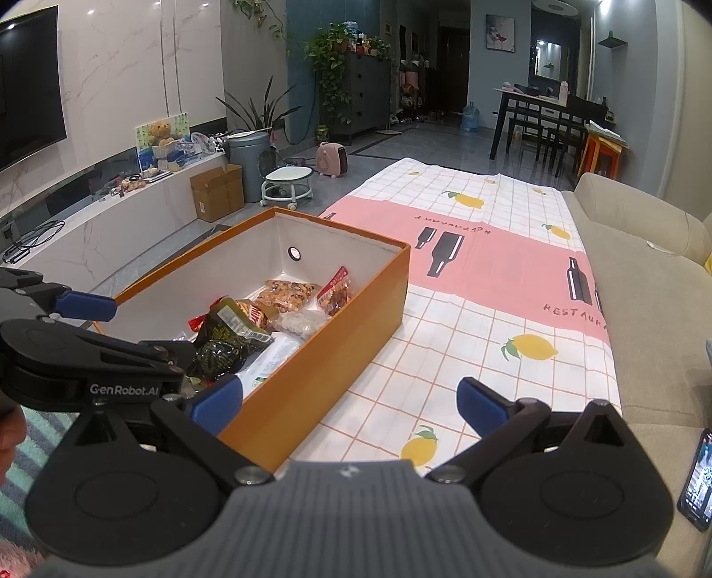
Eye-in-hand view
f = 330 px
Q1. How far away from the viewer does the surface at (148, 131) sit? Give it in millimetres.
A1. The distance from the camera to the surface at (148, 131) is 1390 mm.

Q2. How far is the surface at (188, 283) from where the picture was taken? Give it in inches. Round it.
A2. The camera is separated from the surface at (188, 283) by 14 in.

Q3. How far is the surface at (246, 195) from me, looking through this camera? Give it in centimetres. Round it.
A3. The camera is separated from the surface at (246, 195) by 177 cm.

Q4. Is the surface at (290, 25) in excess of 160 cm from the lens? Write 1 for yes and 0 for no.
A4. 1

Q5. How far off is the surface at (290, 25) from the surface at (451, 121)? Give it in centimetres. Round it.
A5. The segment joining the surface at (451, 121) and the surface at (290, 25) has a length of 342 cm.

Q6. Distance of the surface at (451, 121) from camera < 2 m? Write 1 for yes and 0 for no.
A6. 0

